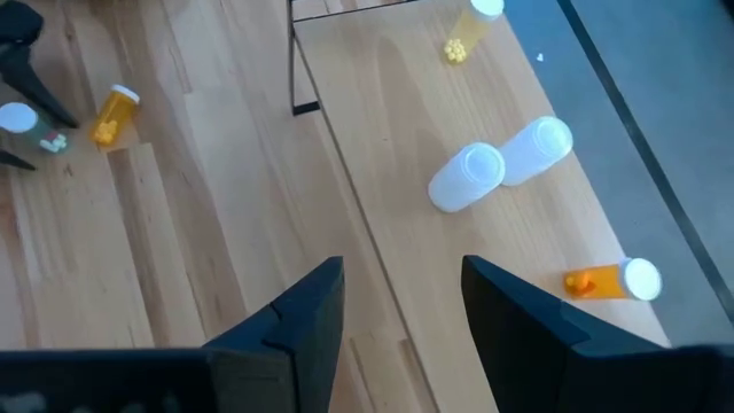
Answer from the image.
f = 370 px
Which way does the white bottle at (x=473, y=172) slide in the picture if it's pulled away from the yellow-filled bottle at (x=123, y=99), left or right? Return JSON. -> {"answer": "right"}
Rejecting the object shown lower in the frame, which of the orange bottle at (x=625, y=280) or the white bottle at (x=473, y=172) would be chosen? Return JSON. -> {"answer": "the white bottle"}
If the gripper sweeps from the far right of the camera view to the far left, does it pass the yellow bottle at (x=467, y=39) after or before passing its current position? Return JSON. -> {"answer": "before"}
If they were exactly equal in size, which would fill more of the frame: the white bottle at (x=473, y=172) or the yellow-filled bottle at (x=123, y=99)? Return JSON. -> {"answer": "the white bottle"}
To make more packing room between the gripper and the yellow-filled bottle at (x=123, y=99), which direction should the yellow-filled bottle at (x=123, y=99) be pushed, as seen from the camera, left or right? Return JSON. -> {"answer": "left"}
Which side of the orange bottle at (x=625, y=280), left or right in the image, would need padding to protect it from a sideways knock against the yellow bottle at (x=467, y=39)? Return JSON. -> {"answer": "left"}
